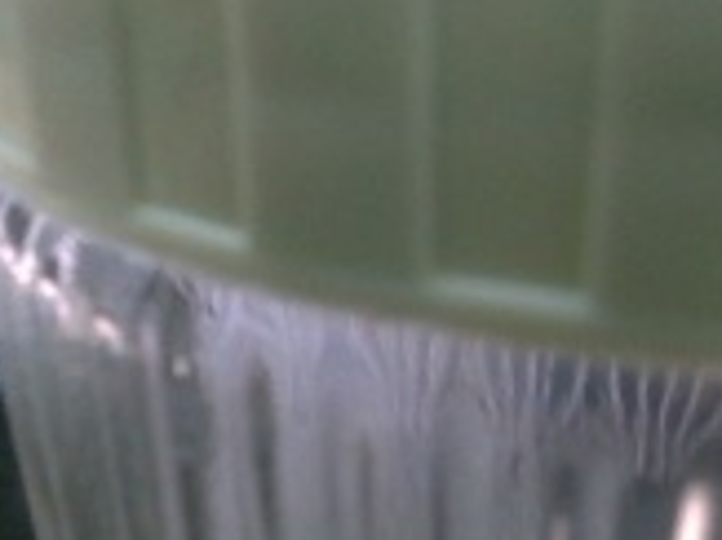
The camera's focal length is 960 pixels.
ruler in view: nope
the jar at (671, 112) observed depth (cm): 4
